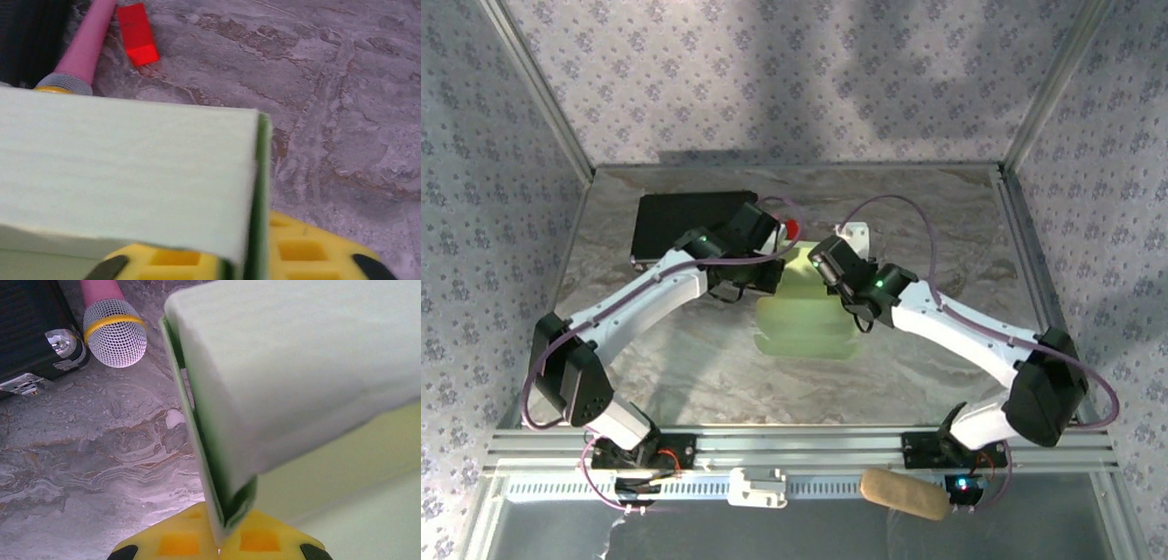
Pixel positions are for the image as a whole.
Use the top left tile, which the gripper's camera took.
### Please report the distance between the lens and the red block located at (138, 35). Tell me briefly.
The distance from the camera to the red block located at (138, 35) is 0.299 m.

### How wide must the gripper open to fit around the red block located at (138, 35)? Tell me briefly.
The width of the red block located at (138, 35) is 0.031 m.

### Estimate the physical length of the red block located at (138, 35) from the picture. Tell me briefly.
A ruler laid along the red block located at (138, 35) would read about 0.066 m.

